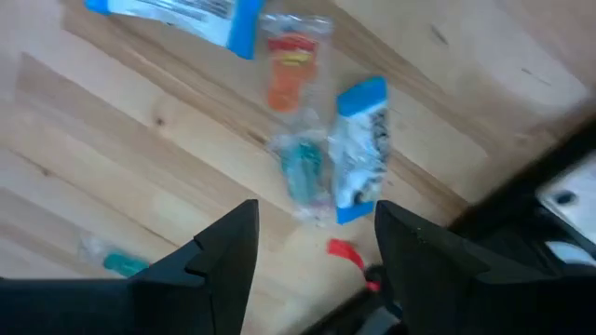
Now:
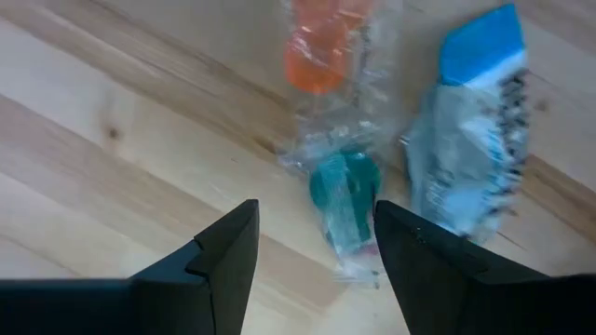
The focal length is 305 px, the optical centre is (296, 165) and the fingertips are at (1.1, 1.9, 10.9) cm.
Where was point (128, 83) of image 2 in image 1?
[174, 94]
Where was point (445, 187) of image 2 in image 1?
[351, 166]
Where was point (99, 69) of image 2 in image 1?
[156, 84]
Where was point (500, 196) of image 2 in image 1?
[376, 172]
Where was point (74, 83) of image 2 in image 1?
[139, 90]
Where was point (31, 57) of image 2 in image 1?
[115, 73]
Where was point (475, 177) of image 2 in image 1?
[364, 161]
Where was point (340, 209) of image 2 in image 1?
[298, 177]
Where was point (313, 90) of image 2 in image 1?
[283, 111]
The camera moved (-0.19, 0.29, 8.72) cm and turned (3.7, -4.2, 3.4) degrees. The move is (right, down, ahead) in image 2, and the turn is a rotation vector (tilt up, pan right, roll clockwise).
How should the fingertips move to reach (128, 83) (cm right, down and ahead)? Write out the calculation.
Same point in image 1: (174, 94)
Lens distortion: small
Corrected for the turn = (174, 94) rotated by (-3.7, 4.2, -3.4) degrees = (197, 122)
Disparity in x = 197 - 128 = 69 px
Pixels from centre = 197 - 296 = -99 px
Depth = (focal length * move right - pixels from centre * move ahead) / disparity = (305 * (-0.19) - (-99) * 8.72) / 69 = (-57.95 - (-863.28)) / 69 = 805.33 / 69 = 11.7 cm
Right of the camera = (x - centre x) * depth / focal length = (128 - 296) * 11.7 / 305 = -6.4 cm
Down from the camera = (y - centre y) * depth / focal length = (83 - 165) * 11.7 / 305 = -3.1 cm
Offset = (right, down, depth) - fingertips = (-6.4, -3.1, 11.7) - (1.1, 1.9, 10.9) = (-7.5, -5.0, 0.8) cm
Between the fingers? no
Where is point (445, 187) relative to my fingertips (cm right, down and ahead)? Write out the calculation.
Same point in image 1: (351, 166)
Lens distortion: small
Corrected for the turn = (351, 166) rotated by (-3.7, 4.2, -3.4) degrees = (375, 182)
Disparity in x = 375 - 445 = -70 px
Pixels from centre = 375 - 296 = 79 px
Depth = (focal length * move right - pixels from centre * move ahead) / disparity = (305 * (-0.19) - 79 * 8.72) / (-70) = (-57.95 - 688.88) / (-70) = -746.83 / (-70) = 10.7 cm
Right of the camera = (x - centre x) * depth / focal length = (445 - 296) * 10.7 / 305 = 5.2 cm
Down from the camera = (y - centre y) * depth / focal length = (187 - 165) * 10.7 / 305 = 0.8 cm
Offset = (right, down, depth) - fingertips = (5.2, 0.8, 10.7) - (1.1, 1.9, 10.9) = (4.1, -1.1, -0.2) cm
Between the fingers? maybe
